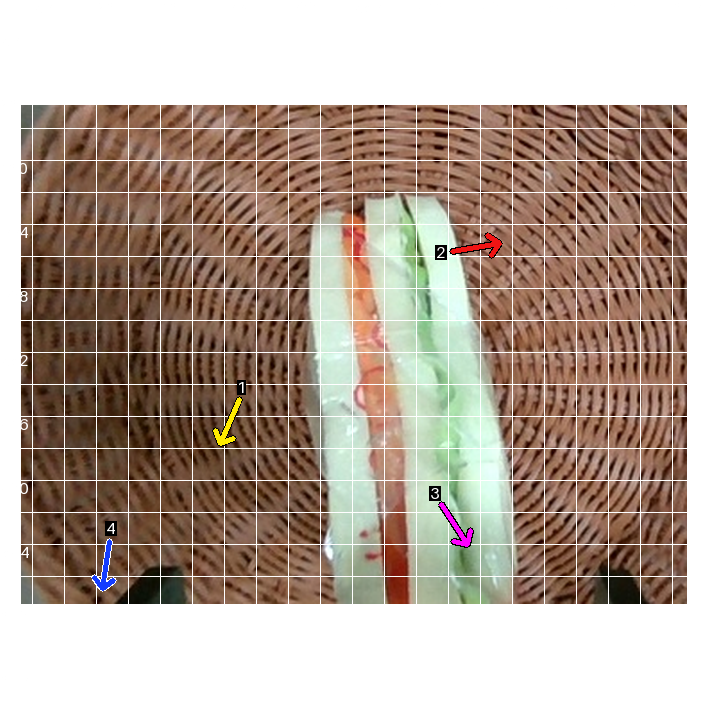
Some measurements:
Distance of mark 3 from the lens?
Close to 0.178 m.
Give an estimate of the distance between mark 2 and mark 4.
About 0.193 m.
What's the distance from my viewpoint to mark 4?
0.263 m or so.
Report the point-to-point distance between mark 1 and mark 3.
About 0.136 m apart.
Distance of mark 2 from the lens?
Mark 2 sits about 0.259 m away.
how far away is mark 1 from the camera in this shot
It's about 0.286 m away.
